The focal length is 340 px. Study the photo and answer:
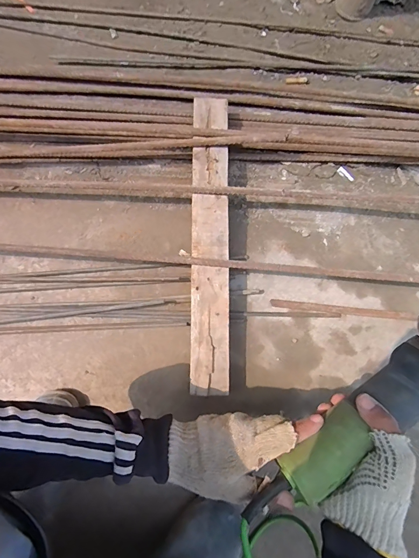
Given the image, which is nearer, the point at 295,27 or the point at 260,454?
the point at 260,454

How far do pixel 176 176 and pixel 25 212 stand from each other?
29.4 centimetres

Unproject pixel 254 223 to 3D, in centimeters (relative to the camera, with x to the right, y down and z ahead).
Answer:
(8.2, -10.1, 61.6)

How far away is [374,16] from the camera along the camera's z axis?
726 millimetres

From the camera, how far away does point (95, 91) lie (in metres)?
0.686

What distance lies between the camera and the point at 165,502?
528mm

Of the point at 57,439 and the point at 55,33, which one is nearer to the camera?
the point at 57,439

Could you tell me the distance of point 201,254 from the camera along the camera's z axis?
54.0 cm

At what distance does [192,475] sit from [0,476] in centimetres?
17.8

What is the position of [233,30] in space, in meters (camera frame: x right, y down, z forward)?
(0.050, -0.522, 0.709)

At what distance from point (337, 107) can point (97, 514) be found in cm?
80.8

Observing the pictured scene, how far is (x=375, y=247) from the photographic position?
1.996 feet

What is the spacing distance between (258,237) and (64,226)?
1.185ft

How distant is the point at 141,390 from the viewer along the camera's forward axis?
21.86 inches

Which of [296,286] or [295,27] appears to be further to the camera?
[295,27]

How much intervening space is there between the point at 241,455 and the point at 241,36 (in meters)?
0.773

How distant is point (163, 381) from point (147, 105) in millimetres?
530

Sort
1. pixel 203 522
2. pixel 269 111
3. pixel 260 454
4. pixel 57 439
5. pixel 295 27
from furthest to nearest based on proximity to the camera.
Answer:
1. pixel 295 27
2. pixel 269 111
3. pixel 203 522
4. pixel 260 454
5. pixel 57 439

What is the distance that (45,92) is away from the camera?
0.692m

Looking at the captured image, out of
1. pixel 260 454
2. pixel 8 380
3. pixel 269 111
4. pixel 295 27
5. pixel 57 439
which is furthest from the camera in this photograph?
pixel 295 27

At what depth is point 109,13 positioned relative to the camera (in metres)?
0.749

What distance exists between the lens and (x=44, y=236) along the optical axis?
62.9 centimetres

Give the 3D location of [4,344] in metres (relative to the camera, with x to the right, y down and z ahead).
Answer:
(-0.351, 0.112, 0.579)
